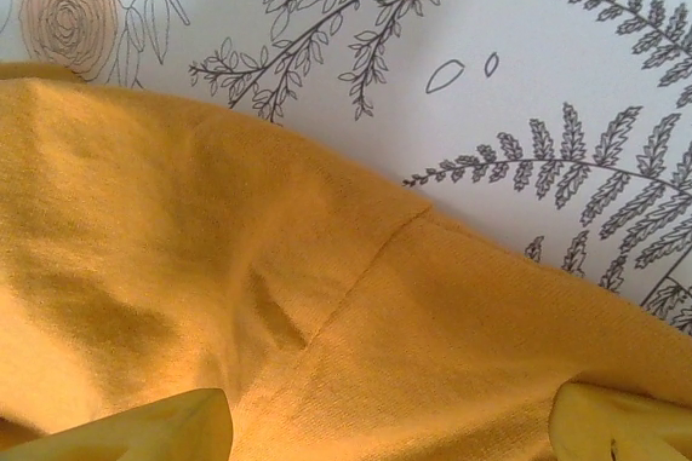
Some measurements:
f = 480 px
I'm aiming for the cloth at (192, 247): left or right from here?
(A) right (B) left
(B) left
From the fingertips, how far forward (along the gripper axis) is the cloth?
3.1 cm
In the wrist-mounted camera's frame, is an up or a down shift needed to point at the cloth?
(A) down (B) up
(B) up
